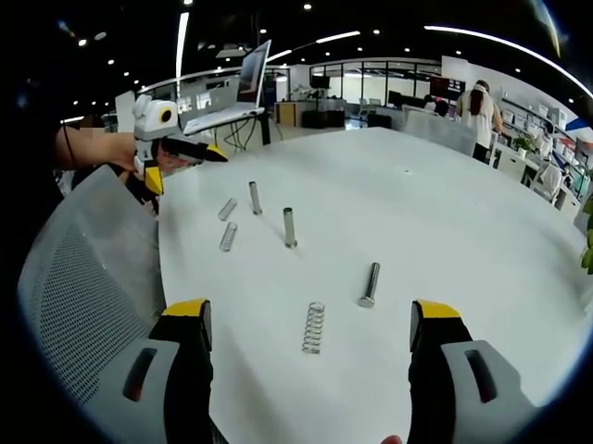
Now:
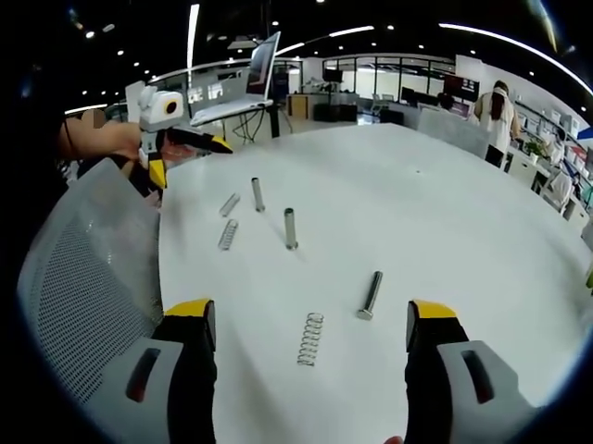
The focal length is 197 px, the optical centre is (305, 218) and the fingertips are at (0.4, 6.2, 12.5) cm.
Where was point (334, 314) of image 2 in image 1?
[335, 302]
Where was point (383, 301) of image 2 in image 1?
[382, 289]
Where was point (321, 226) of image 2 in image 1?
[317, 224]
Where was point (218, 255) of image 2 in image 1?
[218, 257]
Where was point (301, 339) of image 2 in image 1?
[305, 328]
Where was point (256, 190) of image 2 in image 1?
[253, 193]
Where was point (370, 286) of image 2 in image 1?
[369, 276]
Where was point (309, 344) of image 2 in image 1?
[313, 332]
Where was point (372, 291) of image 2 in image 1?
[371, 281]
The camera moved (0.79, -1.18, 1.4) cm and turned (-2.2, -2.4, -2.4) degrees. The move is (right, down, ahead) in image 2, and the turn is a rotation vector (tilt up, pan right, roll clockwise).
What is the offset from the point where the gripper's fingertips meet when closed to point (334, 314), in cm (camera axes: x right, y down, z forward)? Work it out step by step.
Match in image 1: (335, 302)
Lens distortion: too large to triangulate
Depth by eye: about 18.1 cm
Right of the camera: about 2.9 cm
Down from the camera: about 9.7 cm
From the fingertips = (right, down, depth) - fingertips = (2.9, 9.7, 18.1) - (0.4, 6.2, 12.5) = (2.5, 3.5, 5.6) cm
Would closing now pinch that exact spot? no
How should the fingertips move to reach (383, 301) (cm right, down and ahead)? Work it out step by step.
Match in image 1: (382, 289)
Lens distortion: too large to triangulate
Depth by eye: about 18.8 cm
Right of the camera: about 8.5 cm
Down from the camera: about 9.0 cm
From the fingertips = (right, down, depth) - fingertips = (8.5, 9.0, 18.8) - (0.4, 6.2, 12.5) = (8.1, 2.8, 6.3) cm
Would closing now pinch that exact spot? no
